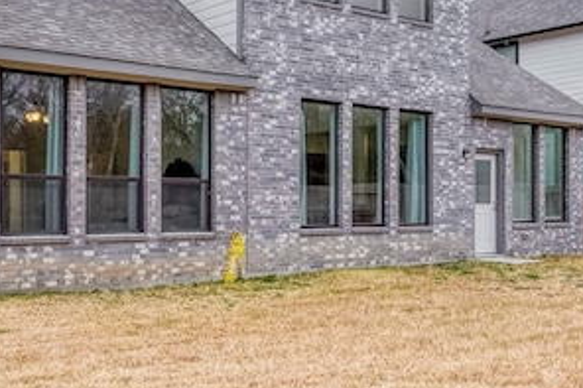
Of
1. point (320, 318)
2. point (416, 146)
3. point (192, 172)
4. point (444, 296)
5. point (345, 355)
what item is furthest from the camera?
point (416, 146)

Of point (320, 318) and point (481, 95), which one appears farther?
point (481, 95)

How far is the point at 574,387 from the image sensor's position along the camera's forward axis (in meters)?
4.99

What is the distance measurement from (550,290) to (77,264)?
6.36 m

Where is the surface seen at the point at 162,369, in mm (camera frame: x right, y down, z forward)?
(-943, 1284, 5676)

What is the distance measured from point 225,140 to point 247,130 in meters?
0.39

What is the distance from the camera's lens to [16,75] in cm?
1015

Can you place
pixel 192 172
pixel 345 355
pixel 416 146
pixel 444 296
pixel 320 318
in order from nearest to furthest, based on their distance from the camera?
1. pixel 345 355
2. pixel 320 318
3. pixel 444 296
4. pixel 192 172
5. pixel 416 146

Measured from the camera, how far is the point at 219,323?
306 inches

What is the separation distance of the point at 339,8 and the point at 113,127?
432 cm

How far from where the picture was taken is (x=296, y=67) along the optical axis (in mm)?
12323

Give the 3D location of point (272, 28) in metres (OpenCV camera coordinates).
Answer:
(-0.29, -2.56, 12.11)

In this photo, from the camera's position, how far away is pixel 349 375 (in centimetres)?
540

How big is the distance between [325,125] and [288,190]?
4.46 feet

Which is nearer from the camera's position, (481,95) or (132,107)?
(132,107)

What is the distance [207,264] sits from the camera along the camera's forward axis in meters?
11.6

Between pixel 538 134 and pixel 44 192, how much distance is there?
10.4 m

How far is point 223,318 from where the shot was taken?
322 inches

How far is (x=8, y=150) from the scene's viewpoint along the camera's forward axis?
10084mm

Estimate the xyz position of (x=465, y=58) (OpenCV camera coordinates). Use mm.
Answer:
(3265, -2540, 14530)

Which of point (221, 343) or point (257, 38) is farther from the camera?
point (257, 38)

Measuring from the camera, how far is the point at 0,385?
17.0 feet

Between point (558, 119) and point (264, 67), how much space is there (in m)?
7.18
